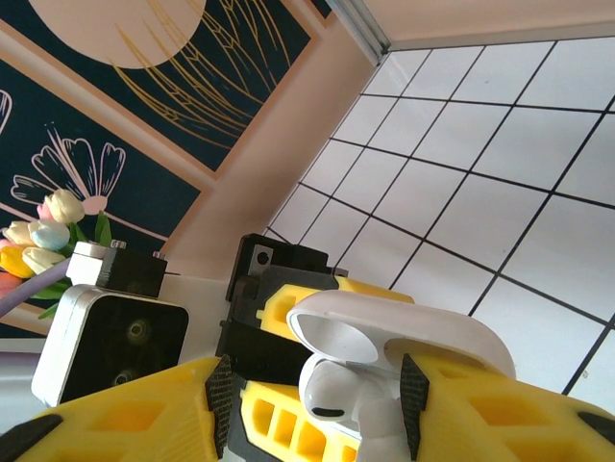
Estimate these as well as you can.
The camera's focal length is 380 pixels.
### What distance is the spot at x=194, y=375 from the camera at? (in cm) Leave out the unit.
7.7

### When you look at this photo, can you tell me which of the two, the spot at x=313, y=68 or the spot at x=593, y=303, is positioned farther away from the camera that took it?
spot at x=313, y=68

### How much distance lies between the spot at x=313, y=68 and the spot at x=593, y=303, point to point? (in cm) Leave out the unit.
60.0

### How far does the spot at x=528, y=300 lie from the point of view of this shot? (in cm) Leave out the unit.
35.1

### Distance from the spot at x=411, y=285 to the spot at x=528, y=300? (in cm) Leave out the unit.
12.3

### The spot at x=556, y=388: less than 14 centimeters from camera? Yes or no?
no

### Distance of the spot at x=411, y=285 from the lens? (in cm) Leave out the unit.
44.1

